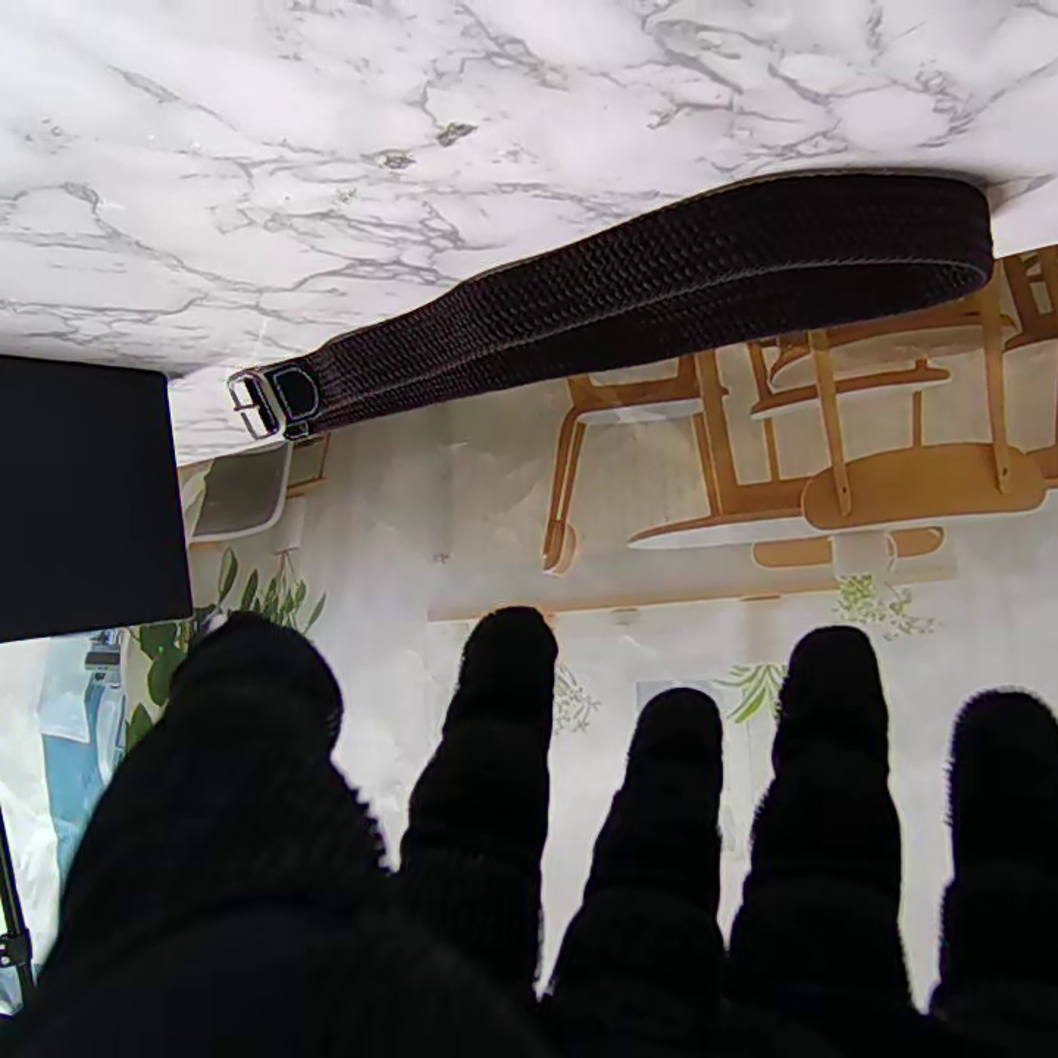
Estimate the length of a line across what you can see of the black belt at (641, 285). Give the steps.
Real size ~ 37.4 cm
Edges: (284, 360), (989, 213)
Size in the image = sqrt((989 - 284)**2 + (360 - 213)**2) = 720 px
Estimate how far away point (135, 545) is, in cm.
45.6
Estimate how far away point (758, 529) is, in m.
0.675
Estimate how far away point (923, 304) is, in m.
0.356
